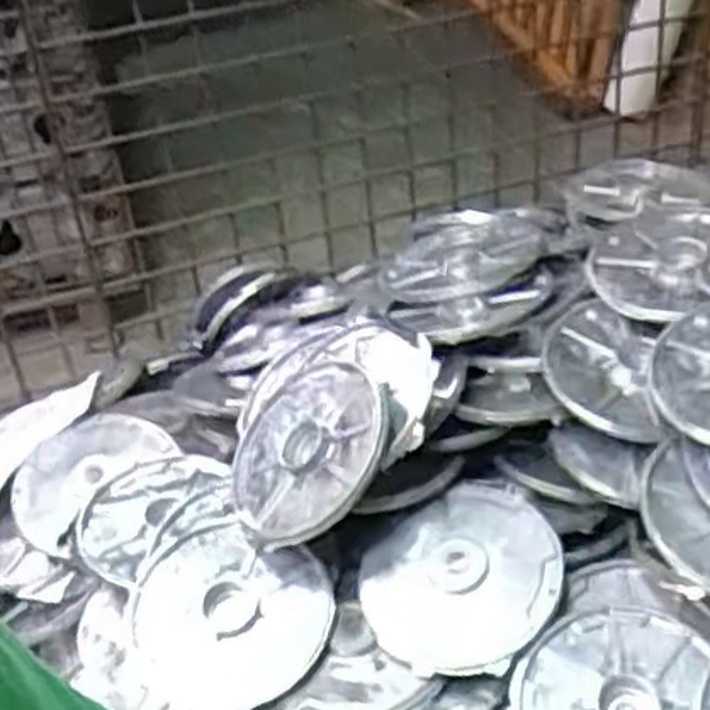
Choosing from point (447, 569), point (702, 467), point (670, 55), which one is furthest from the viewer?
point (670, 55)

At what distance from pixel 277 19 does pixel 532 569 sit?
58.4cm

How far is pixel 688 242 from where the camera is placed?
0.83 metres

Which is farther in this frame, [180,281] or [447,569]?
[180,281]

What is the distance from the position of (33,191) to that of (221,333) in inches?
30.32

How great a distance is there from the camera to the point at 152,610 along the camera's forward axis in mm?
762

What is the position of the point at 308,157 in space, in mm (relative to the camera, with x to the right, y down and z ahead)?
(-48, -205, 1109)

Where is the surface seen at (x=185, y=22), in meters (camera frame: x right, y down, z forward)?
(-0.150, -0.294, 0.948)

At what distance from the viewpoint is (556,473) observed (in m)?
0.78

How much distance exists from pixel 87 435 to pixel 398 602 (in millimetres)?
337

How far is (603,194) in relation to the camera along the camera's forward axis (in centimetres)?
102.1

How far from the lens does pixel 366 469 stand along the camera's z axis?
71.6cm

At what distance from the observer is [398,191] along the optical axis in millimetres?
1107

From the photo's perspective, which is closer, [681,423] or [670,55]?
[681,423]

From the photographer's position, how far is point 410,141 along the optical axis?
1.08 metres

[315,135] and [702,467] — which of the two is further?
[315,135]

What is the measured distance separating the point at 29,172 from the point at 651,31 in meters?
0.98

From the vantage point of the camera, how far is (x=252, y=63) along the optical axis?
1.05 m

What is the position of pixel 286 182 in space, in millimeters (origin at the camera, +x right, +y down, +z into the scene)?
(-73, -182, 1130)

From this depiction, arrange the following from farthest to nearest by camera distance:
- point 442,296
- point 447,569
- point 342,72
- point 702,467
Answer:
point 342,72 → point 442,296 → point 447,569 → point 702,467

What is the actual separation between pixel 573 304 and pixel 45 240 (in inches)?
45.23

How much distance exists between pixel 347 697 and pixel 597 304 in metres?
0.34

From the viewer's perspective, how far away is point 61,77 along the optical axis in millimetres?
1591
